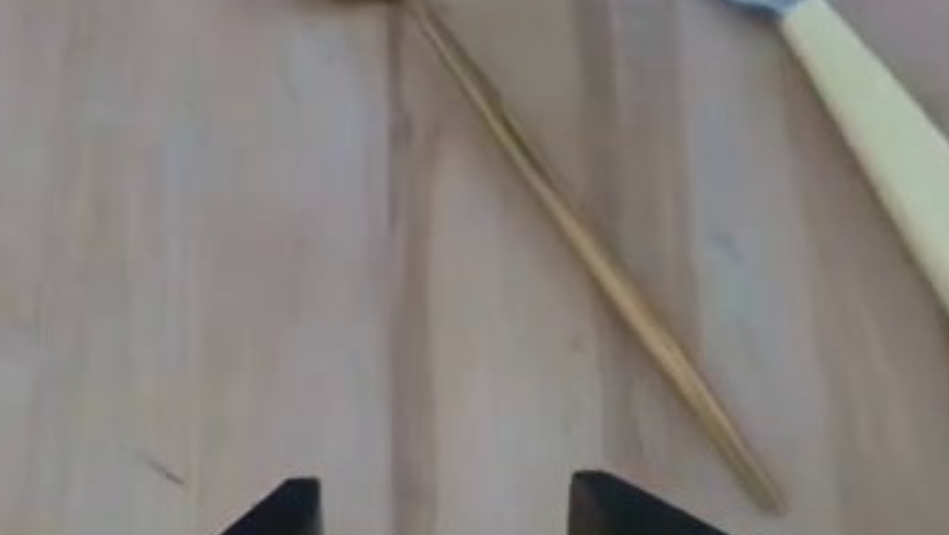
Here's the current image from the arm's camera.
Input: Keeping the gripper still, would the cream knife located at (936, 212) need to go left to be in line with it?
A: No
B: Yes
Output: B
Input: Should the gripper go up or down in the frame to retreat from the cream knife located at (936, 212)?
A: down
B: up
Output: A
